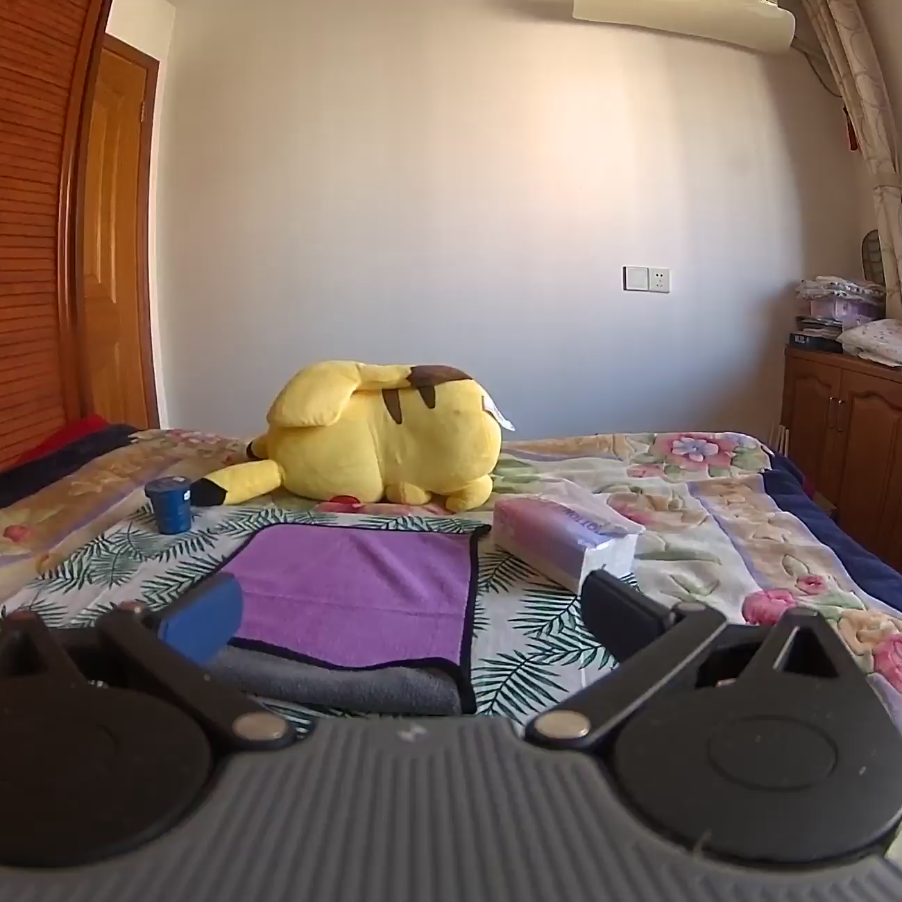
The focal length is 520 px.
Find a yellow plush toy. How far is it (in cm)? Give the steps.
Position in the image: (370, 434)
Endpoints: (350, 495), (355, 362)
Span in pixels = √((355 − 350)² + (495 − 362)²) = 133 px
Physical span ≈ 21.4 cm
Depth = focal length × physical span ÷ span in pixels = 520 × 21.4 ÷ 133 = 83.7 cm
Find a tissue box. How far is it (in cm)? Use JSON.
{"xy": [567, 537], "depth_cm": 50.0}
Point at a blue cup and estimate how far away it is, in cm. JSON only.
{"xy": [170, 492], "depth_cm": 62.2}
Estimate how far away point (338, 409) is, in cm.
78.6
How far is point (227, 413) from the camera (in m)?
2.00
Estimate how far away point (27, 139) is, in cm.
67.5
